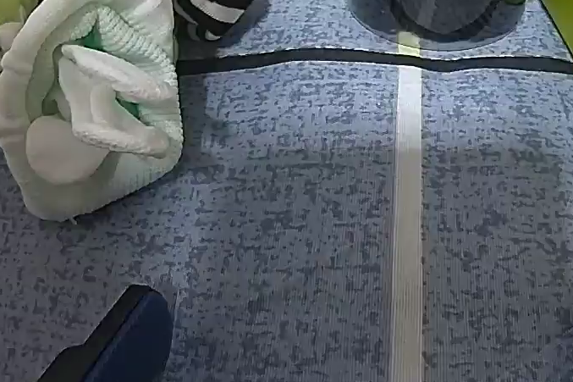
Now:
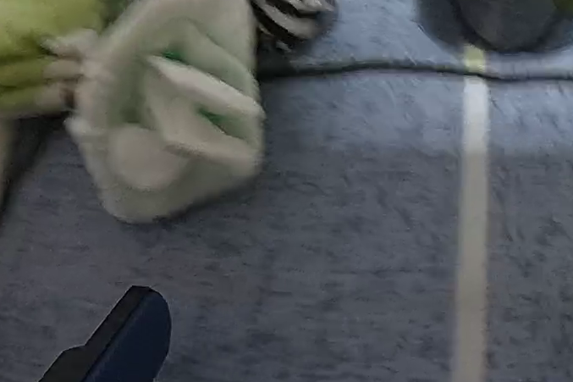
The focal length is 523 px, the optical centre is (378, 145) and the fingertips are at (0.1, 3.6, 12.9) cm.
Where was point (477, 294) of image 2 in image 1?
[414, 290]
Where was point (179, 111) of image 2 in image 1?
[94, 100]
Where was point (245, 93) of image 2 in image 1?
[163, 80]
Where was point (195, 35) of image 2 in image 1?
[111, 19]
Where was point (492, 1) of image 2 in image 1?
out of view
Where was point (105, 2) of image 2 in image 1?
out of view
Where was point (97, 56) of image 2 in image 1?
[14, 45]
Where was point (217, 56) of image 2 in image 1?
[133, 41]
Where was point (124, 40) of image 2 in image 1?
[40, 27]
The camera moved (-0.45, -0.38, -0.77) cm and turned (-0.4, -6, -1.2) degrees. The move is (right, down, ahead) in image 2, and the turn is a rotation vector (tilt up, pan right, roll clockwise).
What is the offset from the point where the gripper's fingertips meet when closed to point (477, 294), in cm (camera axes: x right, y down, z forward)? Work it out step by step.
Same point in image 1: (414, 290)
Lens distortion: too large to triangulate
Estimated depth ≈ 12.0 cm
Right of the camera ≈ 2.4 cm
Down from the camera ≈ 3.6 cm
From the fingertips = (right, down, depth) − fingertips = (2.4, 3.6, 12.0) − (0.1, 3.6, 12.9) = (2.3, 0.0, -0.9) cm
Between the fingers? maybe
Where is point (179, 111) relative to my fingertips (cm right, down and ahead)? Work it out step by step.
Same point in image 1: (94, 100)
Lens distortion: too large to triangulate
Estimated depth ≈ 12.2 cm
Right of the camera ≈ -4.9 cm
Down from the camera ≈ -0.9 cm
From the fingertips = (right, down, depth) − fingertips = (-4.9, -0.9, 12.2) − (0.1, 3.6, 12.9) = (-5.0, -4.5, -0.7) cm
Between the fingers? no
